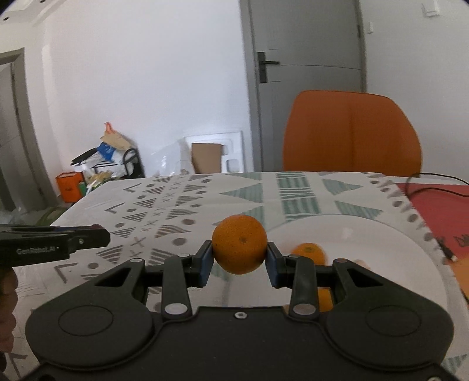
Check whether the width of the small orange fruit seen at <240, 237> is under 7 cm.
[a] No
[b] Yes
b
Distance from the white plate seen at <391, 254> to the small orange fruit seen at <240, 237>?
[a] 45.6 cm
[b] 18.2 cm
[c] 28.9 cm
b
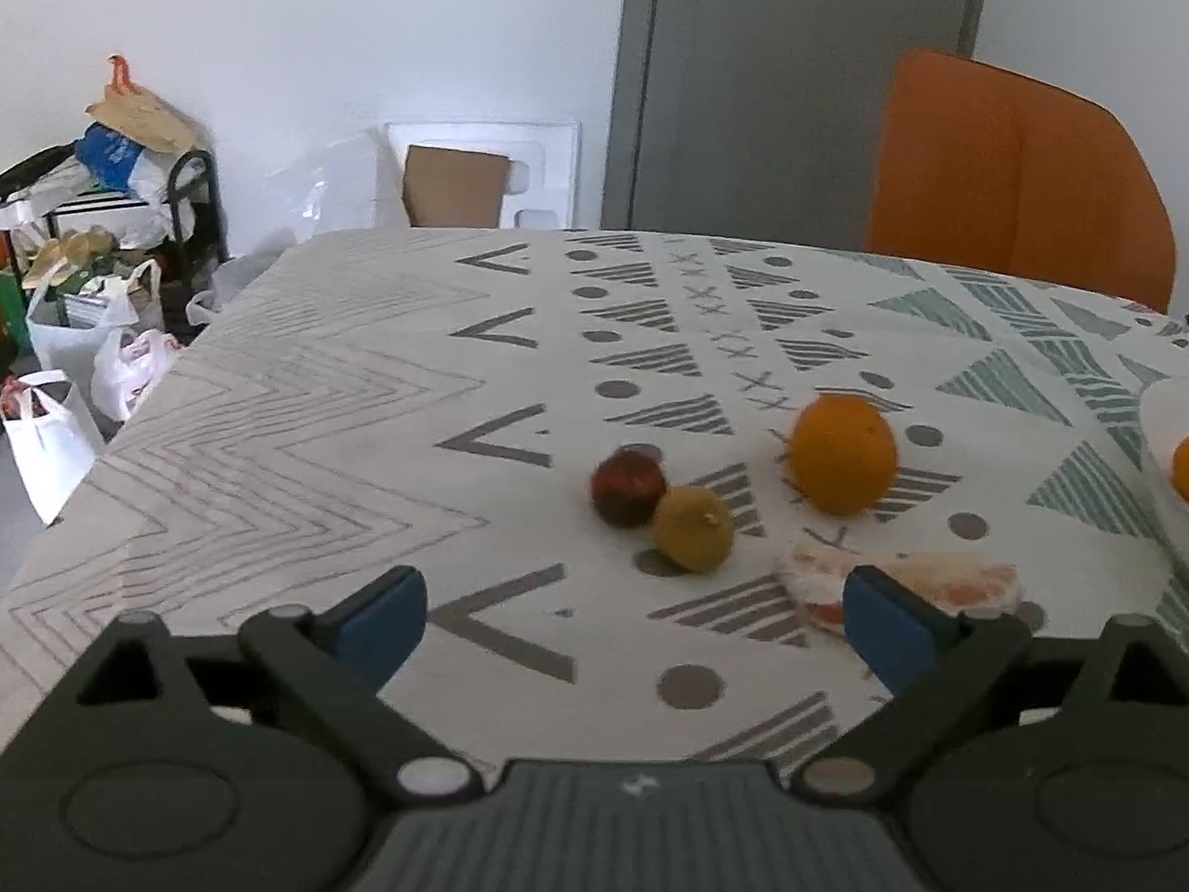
Check whether the width of the orange seen at <843, 449> is under 8 cm.
[a] No
[b] Yes
b
Distance from the orange seen at <843, 449> to the yellow-brown fruit seen at <693, 521>?
[a] 20.2 cm
[b] 6.3 cm
[c] 3.5 cm
[d] 11.2 cm
b
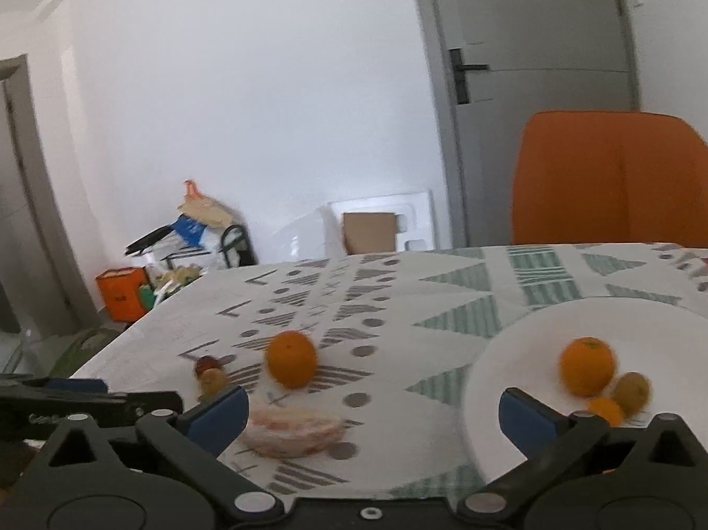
Distance from the white plate seen at <697, 385> to the small orange fruit seen at <291, 355>?
[a] 28.9 cm
[b] 115.7 cm
[c] 57.8 cm
a
